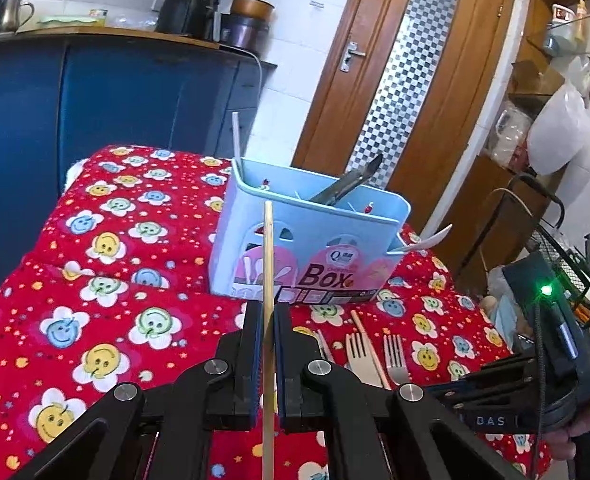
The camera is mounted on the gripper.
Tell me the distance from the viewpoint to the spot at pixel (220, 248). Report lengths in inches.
It's roughly 9.7 inches from the lens.

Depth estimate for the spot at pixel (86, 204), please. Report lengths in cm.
Maybe 27.0 centimetres.

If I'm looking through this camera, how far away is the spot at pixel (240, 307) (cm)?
Roughly 24.9 centimetres.

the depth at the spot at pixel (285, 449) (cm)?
It's about 15.7 centimetres away.

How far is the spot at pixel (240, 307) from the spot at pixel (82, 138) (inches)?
~24.9 inches

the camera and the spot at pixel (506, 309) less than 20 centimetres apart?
no

